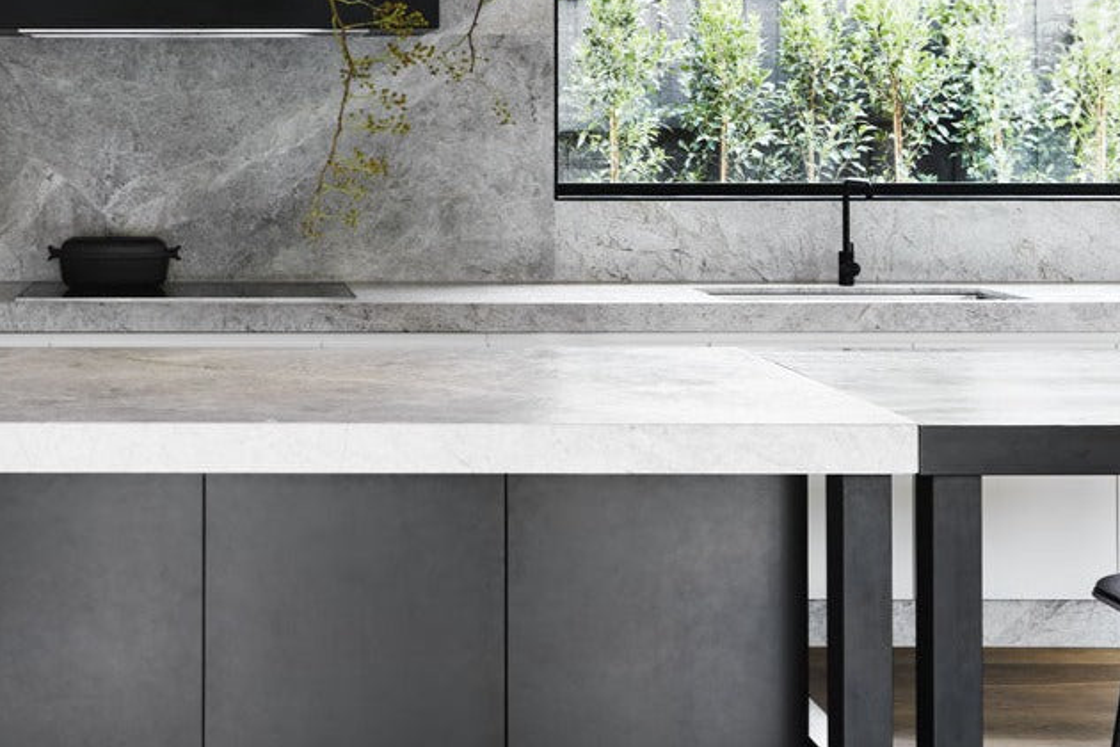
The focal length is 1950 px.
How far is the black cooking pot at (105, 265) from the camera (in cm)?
461.3
